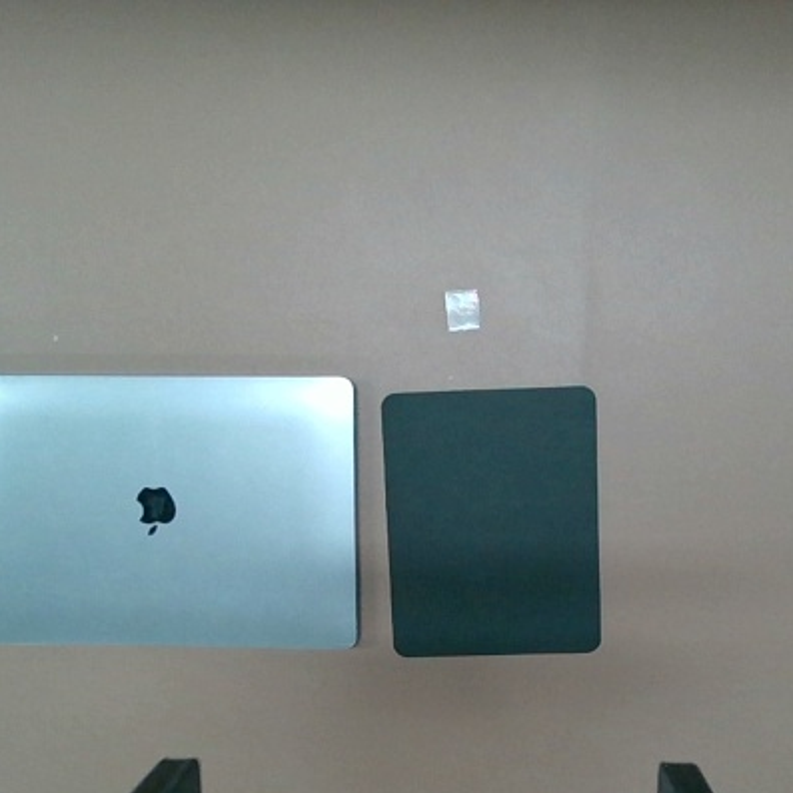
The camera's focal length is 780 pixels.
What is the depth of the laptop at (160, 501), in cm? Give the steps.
Real size ≈ 20.9 cm
Endpoints: (160, 378), (160, 644)
Size in pixels = 644 − 378 = 266 px
Depth = focal length × real size ÷ size in pixels = 780 × 20.9 ÷ 266 = 61.3 cm
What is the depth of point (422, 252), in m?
0.58
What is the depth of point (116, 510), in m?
0.60
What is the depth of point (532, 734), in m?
0.62
